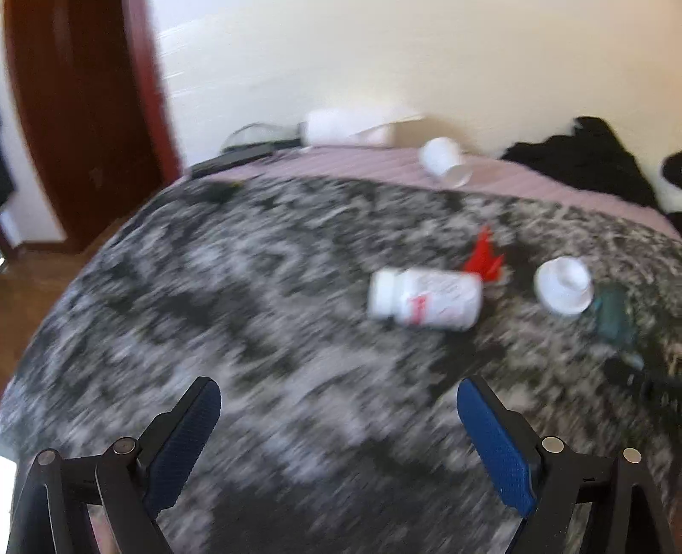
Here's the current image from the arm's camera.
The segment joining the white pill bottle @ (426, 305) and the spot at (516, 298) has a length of ten centimetres.
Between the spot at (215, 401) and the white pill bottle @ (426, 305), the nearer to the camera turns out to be the spot at (215, 401).
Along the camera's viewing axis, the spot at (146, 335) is twenty-three centimetres out.
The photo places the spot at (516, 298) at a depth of twenty-four centimetres.
